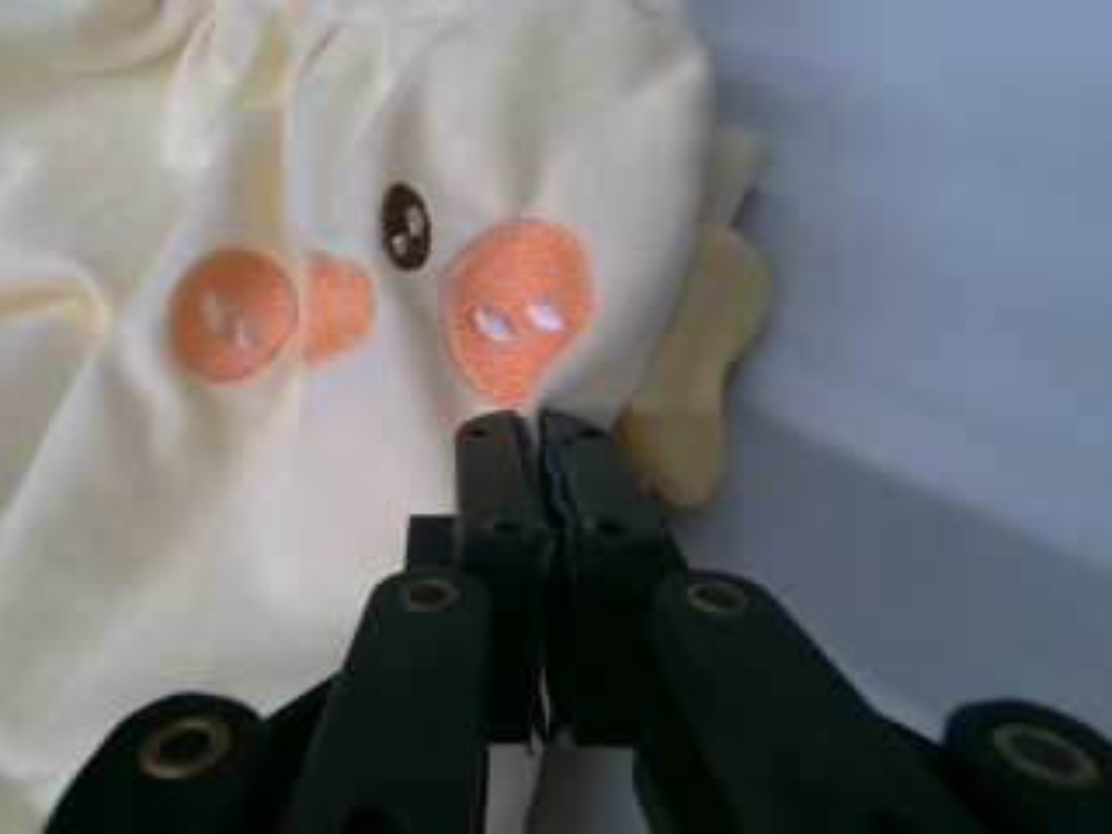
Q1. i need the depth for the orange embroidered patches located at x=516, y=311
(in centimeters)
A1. 12.1

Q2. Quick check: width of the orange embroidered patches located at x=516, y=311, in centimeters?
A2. 2.9

